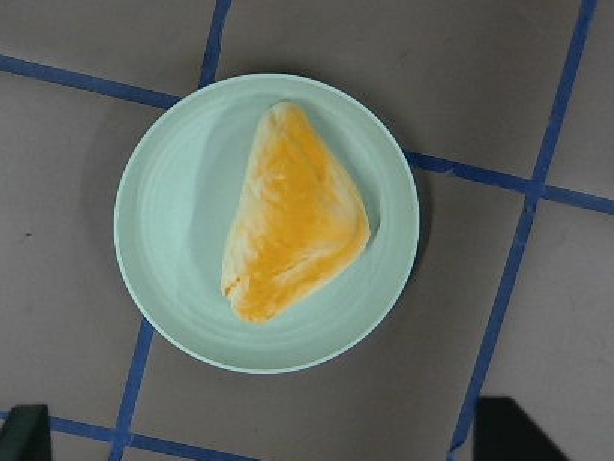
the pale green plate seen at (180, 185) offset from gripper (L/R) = 2.9 centimeters left
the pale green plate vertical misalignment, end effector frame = 1.0 centimeters up
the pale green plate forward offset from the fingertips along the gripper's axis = 30.5 centimeters
